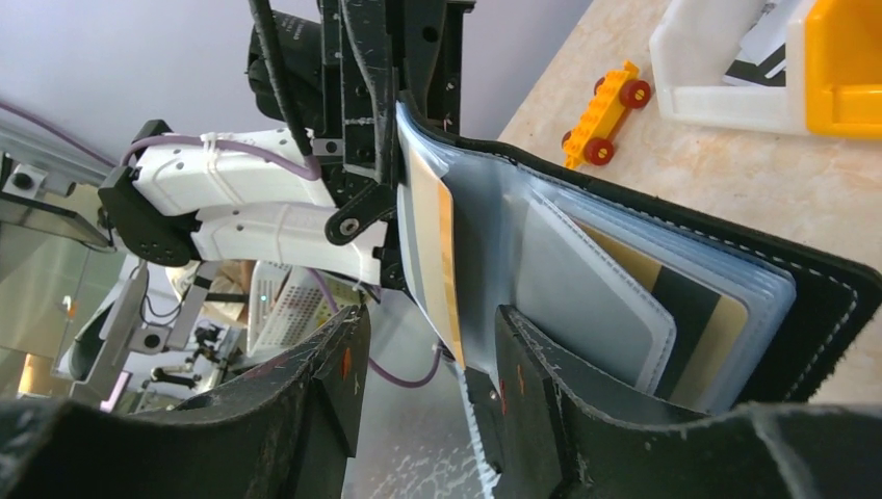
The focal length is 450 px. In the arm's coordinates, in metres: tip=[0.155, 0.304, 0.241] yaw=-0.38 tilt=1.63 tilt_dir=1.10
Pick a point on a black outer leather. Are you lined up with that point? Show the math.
Black outer leather: pixel (837, 301)
Spot straight below the gripper: (781, 466)
Error right in the picture ≈ 0.088 m
Error up in the picture ≈ -0.040 m, ignoring height (the point only appears above the landing spot because of the viewpoint)
Picture right, in the arm's axes = (cos(yaw), sin(yaw)) = (cos(-0.38), sin(-0.38)) = (0.929, -0.371)
Picture up, in the arm's axes = (-sin(yaw), cos(yaw)) = (0.371, 0.929)
Move = error right · picture right + error up · picture up = 0.088 · (0.929, -0.371) + (-0.040) · (0.371, 0.929) = (0.067, -0.070) m
Target = tip + move = (0.155, 0.304) + (0.067, -0.070) = (0.222, 0.234) m
Distance to move = √(0.067² + (-0.070)²) = 0.097 m
Lined up (within 0.02 m)? 0.097 ≥ 0.02, so no
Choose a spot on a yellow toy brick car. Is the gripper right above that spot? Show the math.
Yellow toy brick car: pixel (623, 93)
Spot straight below the gripper: (781, 466)
Error right in the picture ≈ 0.046 m, ignoring height (the point only appears left of the landing spot because of the viewpoint)
Error up in the picture ≈ 0.332 m
Picture right, in the arm's axes = (cos(yaw), sin(yaw)) = (cos(-0.38), sin(-0.38)) = (0.929, -0.371)
Picture up, in the arm's axes = (-sin(yaw), cos(yaw)) = (0.371, 0.929)
Move = error right · picture right + error up · picture up = 0.046 · (0.929, -0.371) + 0.332 · (0.371, 0.929) = (0.166, 0.291) m
Target = tip + move = (0.155, 0.304) + (0.166, 0.291) = (0.321, 0.595) m
Distance to move = √(0.166² + 0.291²) = 0.335 m
Lined up (within 0.02 m)? 0.335 ≥ 0.02, so no
